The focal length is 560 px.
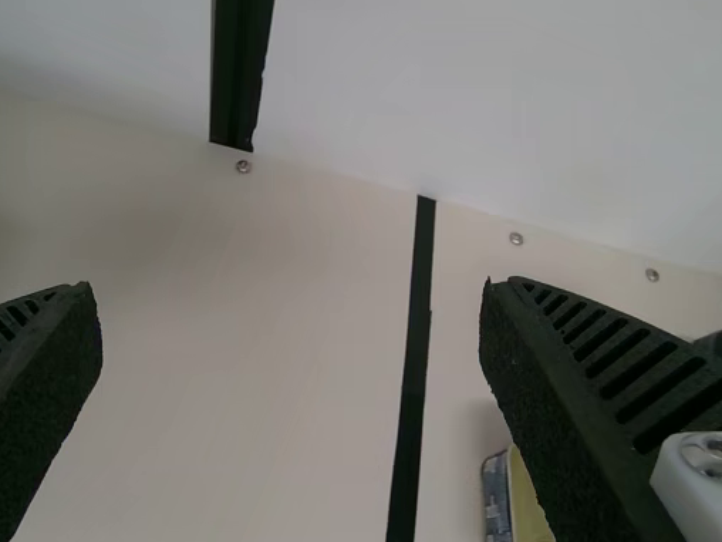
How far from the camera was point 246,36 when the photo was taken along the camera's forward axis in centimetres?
38.9

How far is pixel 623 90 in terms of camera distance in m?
0.396

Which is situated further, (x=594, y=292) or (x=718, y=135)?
(x=594, y=292)

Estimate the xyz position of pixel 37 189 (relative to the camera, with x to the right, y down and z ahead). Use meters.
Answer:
(-0.254, -0.063, 0.421)

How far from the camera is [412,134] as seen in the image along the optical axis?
0.456m

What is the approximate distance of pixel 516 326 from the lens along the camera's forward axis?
0.098 m

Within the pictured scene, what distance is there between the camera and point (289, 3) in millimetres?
364

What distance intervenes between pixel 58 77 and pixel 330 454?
1.209ft

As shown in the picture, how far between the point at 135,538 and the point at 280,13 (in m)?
0.347

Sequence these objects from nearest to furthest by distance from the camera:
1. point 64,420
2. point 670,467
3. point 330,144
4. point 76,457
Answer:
point 670,467 → point 64,420 → point 76,457 → point 330,144

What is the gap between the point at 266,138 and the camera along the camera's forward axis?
0.477 meters

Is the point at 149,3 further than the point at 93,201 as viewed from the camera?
No

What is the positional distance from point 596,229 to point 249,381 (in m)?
0.350

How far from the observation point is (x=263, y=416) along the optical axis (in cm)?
38.5

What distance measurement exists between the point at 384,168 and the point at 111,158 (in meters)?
0.232

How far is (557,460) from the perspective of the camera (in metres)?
0.081

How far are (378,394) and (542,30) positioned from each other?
27.3cm

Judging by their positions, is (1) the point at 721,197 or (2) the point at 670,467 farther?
(1) the point at 721,197

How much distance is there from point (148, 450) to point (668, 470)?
351 mm

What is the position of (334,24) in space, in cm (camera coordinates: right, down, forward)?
(-1.8, -16.7, 37.4)

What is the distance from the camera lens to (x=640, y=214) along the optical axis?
0.508 m

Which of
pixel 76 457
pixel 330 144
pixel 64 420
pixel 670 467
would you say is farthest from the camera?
pixel 330 144

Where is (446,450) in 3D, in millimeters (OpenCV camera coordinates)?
(62, 129, 409)
